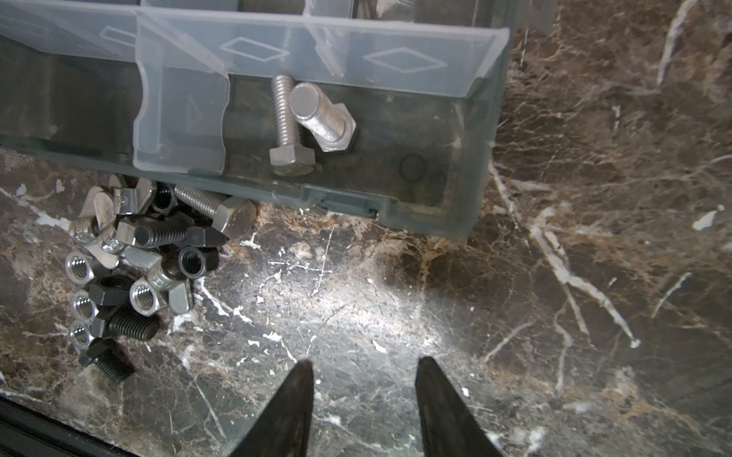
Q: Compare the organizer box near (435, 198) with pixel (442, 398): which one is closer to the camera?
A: pixel (442, 398)
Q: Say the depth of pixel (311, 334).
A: about 17.2 centimeters
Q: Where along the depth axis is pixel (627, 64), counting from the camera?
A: about 12.9 centimeters
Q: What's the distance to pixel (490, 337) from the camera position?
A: about 15.3 centimeters
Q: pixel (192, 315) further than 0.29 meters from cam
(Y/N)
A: N
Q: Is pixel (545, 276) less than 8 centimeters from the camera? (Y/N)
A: N
